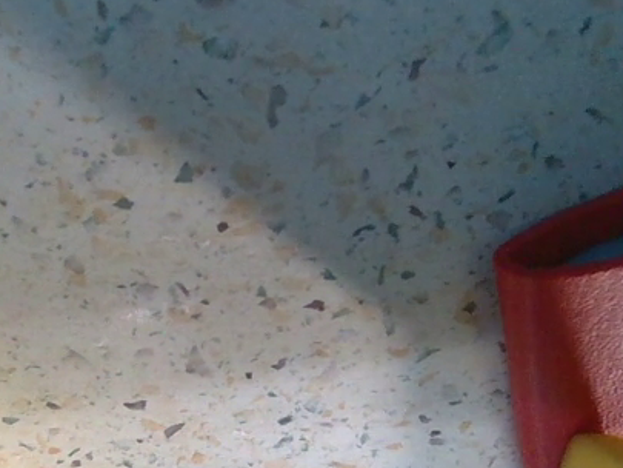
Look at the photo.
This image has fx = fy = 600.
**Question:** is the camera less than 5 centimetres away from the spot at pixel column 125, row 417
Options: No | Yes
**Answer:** No

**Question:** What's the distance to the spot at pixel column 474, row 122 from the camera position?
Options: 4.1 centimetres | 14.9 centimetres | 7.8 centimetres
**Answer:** 7.8 centimetres

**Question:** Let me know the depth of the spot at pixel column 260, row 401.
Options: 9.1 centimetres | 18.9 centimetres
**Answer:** 9.1 centimetres

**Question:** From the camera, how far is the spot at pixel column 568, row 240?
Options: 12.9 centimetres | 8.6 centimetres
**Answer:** 8.6 centimetres

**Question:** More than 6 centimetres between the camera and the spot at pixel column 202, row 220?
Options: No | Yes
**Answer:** Yes

